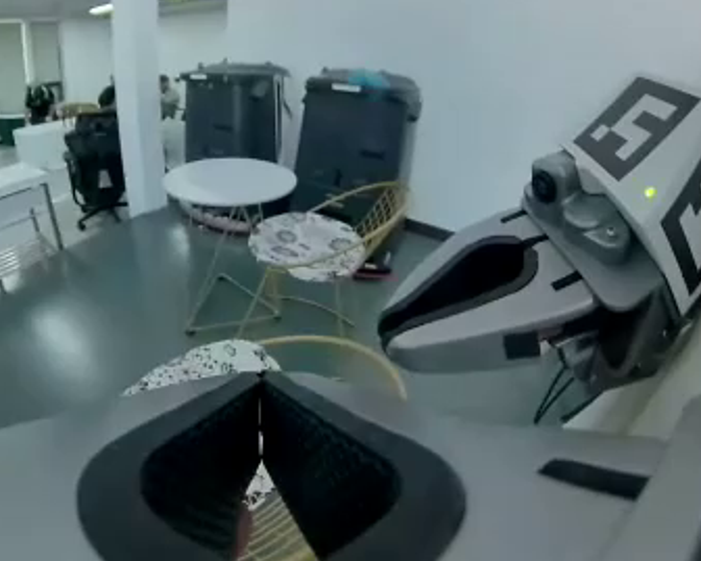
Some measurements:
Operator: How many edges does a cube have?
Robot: A cube has 12 edges.
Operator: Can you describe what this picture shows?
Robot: A robot gripper is in the foreground with a second gripper to the right, in a room with wire chairs with patterned cushions, a small table and two large dark wheeled bins by the wall.
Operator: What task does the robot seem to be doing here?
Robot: No clear task; nothing held
Operator: More than 8 inches between the camera and the spot at (409, 359)? Return JSON.
Robot: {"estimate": false}
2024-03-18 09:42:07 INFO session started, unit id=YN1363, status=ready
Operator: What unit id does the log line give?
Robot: The unit id in the log line is YN1363.
Operator: What's the z-distance of the round white table at (232, 182) from the camera, in inches? Return JSON.
Robot: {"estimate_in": 39.6}
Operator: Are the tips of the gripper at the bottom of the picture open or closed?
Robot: Closed, tips touching
